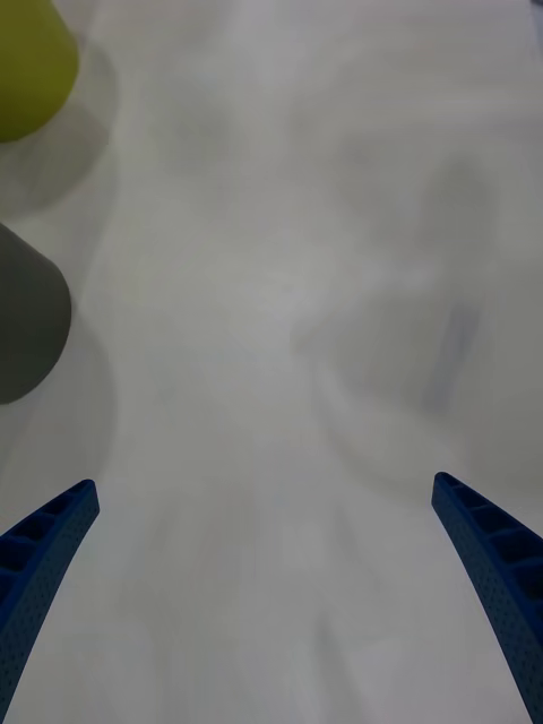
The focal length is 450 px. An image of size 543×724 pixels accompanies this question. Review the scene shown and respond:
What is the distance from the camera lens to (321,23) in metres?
0.407

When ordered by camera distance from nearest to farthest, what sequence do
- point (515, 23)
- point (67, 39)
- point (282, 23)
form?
point (515, 23) < point (282, 23) < point (67, 39)

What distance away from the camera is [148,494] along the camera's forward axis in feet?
1.170

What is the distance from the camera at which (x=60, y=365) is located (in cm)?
40.1

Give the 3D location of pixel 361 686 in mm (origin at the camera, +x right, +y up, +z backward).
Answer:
(61, -214, -293)

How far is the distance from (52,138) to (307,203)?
0.948 feet

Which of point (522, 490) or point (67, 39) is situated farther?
point (67, 39)

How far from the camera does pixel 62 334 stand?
1.315 ft

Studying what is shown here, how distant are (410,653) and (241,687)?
0.395 feet

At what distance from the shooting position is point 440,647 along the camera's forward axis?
0.939 feet

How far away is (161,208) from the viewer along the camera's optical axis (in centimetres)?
40.8

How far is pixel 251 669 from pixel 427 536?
15.6 centimetres

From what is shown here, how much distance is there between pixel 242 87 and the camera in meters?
0.414

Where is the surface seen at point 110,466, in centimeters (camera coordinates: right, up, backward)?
(-13.3, -8.5, -37.0)

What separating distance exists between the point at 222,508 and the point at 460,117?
1.199 ft

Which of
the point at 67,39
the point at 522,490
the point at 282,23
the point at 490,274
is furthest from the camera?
the point at 67,39

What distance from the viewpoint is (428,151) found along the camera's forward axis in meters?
0.358

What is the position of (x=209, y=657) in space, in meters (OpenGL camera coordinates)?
(-0.044, -0.214, -0.321)

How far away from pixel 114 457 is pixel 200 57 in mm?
390

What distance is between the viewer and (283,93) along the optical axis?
0.402 metres

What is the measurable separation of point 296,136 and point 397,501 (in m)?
0.314

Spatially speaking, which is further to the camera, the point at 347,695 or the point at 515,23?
the point at 515,23

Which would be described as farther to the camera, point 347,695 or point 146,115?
point 146,115
